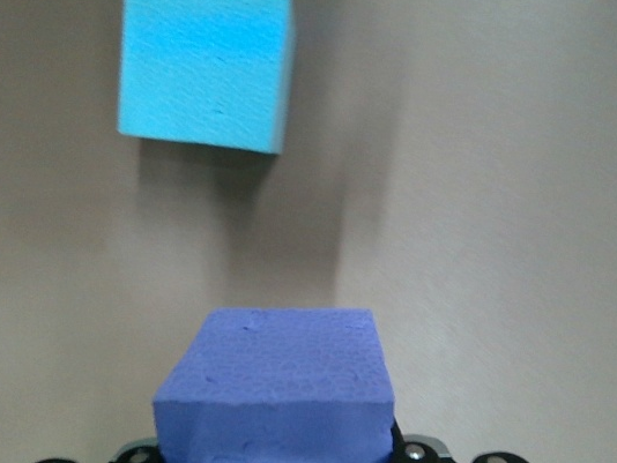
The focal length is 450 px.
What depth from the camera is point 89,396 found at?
0.871ft

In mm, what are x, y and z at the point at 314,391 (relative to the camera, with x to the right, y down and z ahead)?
(2, 39, 107)

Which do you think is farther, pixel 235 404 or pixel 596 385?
pixel 596 385

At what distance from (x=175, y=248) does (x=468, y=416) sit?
18.8 centimetres

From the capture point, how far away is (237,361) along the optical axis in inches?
4.83

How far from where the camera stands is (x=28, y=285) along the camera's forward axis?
0.258 meters

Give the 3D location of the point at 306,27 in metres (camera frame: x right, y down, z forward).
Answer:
(-0.001, -0.099, 0.219)

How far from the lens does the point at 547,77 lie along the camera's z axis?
0.211m

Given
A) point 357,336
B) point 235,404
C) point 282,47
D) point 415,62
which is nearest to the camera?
point 235,404

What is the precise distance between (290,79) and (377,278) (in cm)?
11.1

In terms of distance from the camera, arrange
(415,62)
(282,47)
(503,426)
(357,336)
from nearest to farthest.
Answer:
(357,336) < (282,47) < (415,62) < (503,426)

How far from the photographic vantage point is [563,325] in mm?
230

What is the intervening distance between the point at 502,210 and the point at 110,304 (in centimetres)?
21.8

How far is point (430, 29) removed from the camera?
0.700 feet

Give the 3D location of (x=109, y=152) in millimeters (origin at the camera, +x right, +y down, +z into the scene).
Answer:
(-105, -42, 240)

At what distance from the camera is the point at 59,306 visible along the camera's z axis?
0.258 m

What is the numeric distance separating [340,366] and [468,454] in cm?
17.7

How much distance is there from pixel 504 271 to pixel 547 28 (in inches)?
4.67

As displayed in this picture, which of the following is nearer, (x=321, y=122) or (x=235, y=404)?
(x=235, y=404)

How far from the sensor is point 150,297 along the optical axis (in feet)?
0.822

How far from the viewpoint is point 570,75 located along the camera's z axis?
0.688ft

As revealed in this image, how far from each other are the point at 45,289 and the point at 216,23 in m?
0.184
